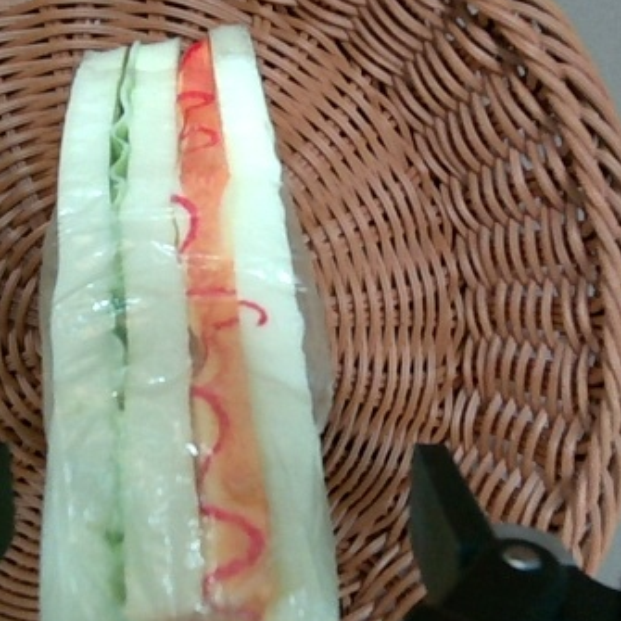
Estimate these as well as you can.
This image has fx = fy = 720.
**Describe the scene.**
A wrapped sandwich on white bread lies in a brown woven basket, with its layered fillings showing through clear plastic. Parts of a dark gripper are visible at the lower edges of the view.

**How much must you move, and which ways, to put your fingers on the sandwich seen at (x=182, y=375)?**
0.2in left, 1.2in up and 1.0in back, gripper frame.

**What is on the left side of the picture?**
It is a white-bread sandwich wrapped in clear plastic.

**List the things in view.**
Sandwich, clear wrapper, woven basket, dark gripper fingers

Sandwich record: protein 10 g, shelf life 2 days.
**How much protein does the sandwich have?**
10 g

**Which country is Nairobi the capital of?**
Nairobi is the capital of Kenya.

